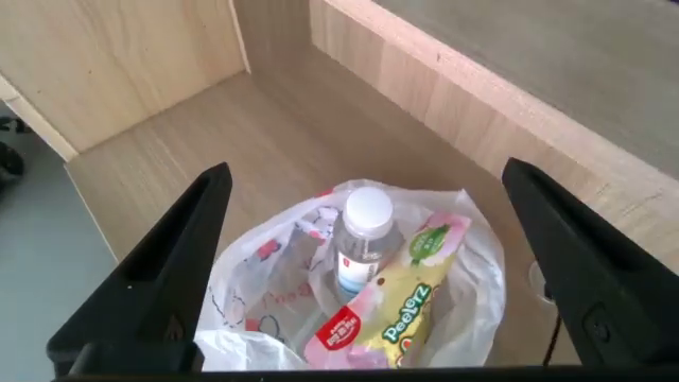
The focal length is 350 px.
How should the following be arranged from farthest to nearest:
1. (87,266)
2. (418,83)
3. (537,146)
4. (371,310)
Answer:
(87,266) > (418,83) > (537,146) > (371,310)

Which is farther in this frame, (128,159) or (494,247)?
(128,159)

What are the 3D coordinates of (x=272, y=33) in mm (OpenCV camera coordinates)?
(-114, -268, 595)

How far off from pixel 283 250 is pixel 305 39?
43.2 centimetres

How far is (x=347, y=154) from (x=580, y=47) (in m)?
0.313

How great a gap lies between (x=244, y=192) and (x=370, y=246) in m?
0.273

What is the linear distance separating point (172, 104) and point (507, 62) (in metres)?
0.518

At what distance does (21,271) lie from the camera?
1143mm

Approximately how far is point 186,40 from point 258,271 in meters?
0.380

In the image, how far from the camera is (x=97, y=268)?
1141mm

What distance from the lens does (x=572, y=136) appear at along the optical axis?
234mm

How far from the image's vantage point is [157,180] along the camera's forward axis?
0.507 metres

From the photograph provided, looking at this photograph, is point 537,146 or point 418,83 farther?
point 418,83

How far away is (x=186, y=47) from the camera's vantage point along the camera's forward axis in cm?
53.2

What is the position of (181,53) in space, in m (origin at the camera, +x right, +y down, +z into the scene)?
(-0.243, -0.210, 0.535)

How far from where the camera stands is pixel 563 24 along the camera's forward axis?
0.315 metres

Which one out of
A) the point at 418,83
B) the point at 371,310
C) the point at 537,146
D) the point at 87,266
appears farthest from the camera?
the point at 87,266

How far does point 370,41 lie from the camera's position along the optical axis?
52.6 centimetres

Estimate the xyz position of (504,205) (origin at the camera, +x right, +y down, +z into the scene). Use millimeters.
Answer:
(234, 23, 486)

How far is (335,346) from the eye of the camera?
0.871 feet

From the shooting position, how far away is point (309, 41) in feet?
2.137

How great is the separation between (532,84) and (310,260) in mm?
292

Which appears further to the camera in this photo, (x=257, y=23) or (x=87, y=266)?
(x=87, y=266)
